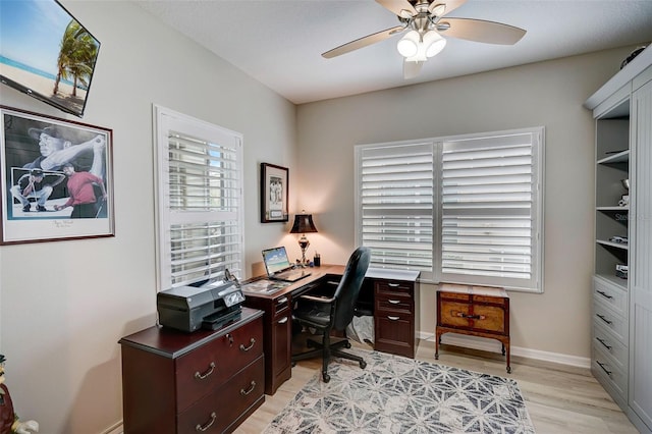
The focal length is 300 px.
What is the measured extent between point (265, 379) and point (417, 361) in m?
1.44

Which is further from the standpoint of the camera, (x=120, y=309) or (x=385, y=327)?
(x=385, y=327)

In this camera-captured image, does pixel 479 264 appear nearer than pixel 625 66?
No

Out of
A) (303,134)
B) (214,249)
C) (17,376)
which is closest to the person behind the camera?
(17,376)

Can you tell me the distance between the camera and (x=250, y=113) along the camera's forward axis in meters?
3.09

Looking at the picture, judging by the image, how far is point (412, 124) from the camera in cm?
336

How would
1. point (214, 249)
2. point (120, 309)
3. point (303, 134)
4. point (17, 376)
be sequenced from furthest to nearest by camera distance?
1. point (303, 134)
2. point (214, 249)
3. point (120, 309)
4. point (17, 376)

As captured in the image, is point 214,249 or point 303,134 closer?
point 214,249

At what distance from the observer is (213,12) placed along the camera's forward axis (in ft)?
6.86

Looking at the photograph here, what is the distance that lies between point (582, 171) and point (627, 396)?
179 centimetres

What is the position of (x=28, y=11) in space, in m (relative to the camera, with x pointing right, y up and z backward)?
(-1.26, 0.86, -1.26)

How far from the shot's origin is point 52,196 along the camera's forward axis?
1590 mm

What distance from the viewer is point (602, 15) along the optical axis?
2125mm

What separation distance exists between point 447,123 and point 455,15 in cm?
117

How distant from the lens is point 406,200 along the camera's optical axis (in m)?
3.40

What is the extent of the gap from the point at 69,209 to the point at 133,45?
115 centimetres

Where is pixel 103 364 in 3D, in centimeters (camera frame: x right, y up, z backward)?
(-136, -90, -183)

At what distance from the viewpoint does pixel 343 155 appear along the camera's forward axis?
12.2ft

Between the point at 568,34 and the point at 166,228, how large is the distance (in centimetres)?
345

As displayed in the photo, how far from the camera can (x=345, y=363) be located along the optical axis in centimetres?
283

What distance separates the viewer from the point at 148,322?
6.84 ft

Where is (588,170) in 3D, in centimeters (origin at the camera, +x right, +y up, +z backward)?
(237, 42, -269)

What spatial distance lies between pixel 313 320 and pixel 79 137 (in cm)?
211
